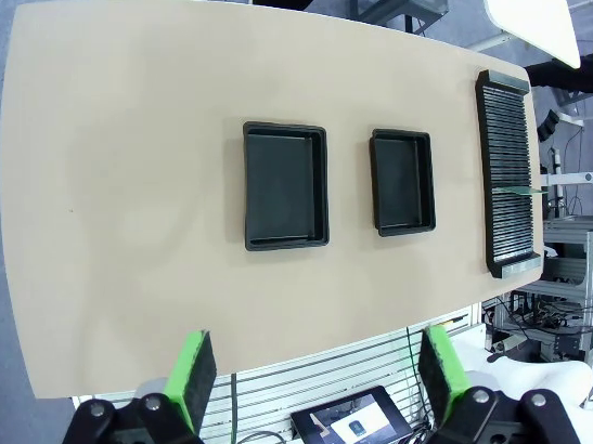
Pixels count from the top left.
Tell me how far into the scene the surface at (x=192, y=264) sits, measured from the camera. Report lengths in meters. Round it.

0.56 meters or so.

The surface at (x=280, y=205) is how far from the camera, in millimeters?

616 millimeters, roughly.

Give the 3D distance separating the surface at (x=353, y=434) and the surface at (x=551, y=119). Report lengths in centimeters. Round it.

Best guess: 265 centimeters.

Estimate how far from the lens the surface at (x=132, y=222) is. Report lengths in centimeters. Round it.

52 centimeters.

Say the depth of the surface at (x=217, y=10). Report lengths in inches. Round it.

Depth: 22 inches.

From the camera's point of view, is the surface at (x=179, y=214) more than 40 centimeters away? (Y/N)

Y.

